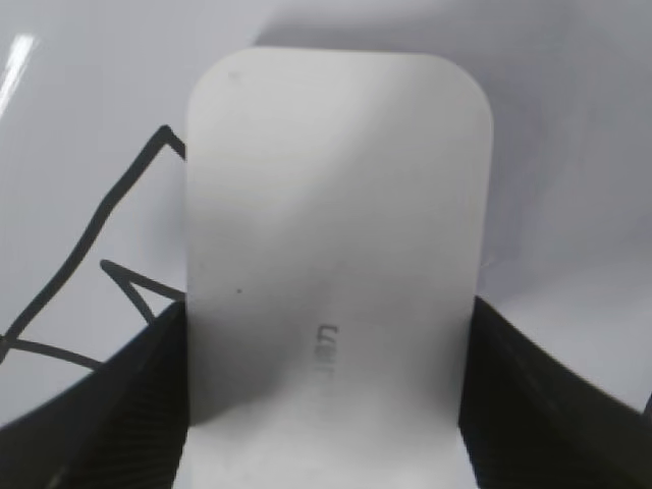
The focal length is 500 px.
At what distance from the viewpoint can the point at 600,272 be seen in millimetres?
142

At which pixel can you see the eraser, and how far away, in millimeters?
(332, 255), 100 millimeters

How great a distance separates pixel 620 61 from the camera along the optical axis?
0.127 m

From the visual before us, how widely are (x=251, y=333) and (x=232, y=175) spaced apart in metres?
0.033

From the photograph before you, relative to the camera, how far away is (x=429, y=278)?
10.1cm

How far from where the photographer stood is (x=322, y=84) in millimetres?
96

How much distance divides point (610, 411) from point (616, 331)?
8.4 cm

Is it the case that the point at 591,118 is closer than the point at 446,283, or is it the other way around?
the point at 446,283

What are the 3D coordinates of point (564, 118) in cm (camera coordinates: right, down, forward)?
(6.2, -2.8, 13.2)

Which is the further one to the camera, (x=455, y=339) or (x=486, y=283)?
(x=486, y=283)

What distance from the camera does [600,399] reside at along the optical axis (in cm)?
7.7

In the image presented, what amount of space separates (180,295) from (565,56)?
0.125m

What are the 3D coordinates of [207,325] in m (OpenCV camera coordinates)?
(-0.025, 0.021, 0.104)

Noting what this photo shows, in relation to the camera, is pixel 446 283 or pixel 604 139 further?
pixel 604 139

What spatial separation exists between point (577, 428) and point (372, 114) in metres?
0.062

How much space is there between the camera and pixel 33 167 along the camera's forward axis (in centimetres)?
14.2

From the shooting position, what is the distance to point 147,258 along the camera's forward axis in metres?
0.147

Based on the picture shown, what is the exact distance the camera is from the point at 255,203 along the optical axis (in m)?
0.099
